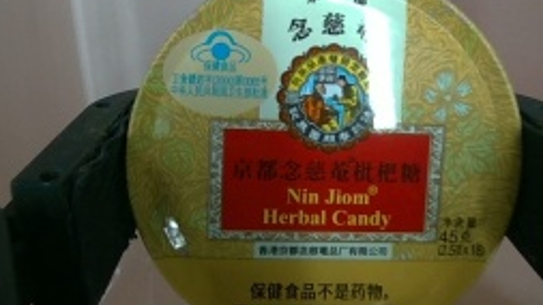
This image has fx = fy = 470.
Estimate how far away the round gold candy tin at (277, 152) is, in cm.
8.1
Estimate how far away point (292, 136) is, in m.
0.077
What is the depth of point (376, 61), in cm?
7.7
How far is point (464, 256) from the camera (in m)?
0.081
